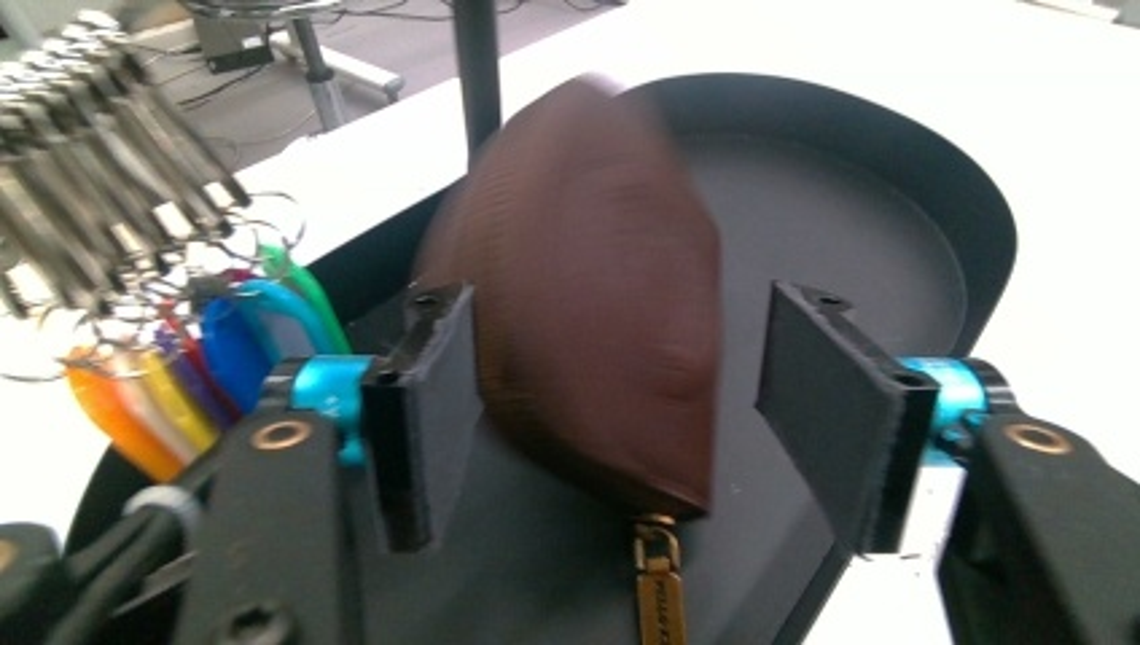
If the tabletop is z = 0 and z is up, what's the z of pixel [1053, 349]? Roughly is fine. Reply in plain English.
Its height is 0.00 m.
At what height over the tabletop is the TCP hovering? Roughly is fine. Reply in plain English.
The tips are 0.06 m up.
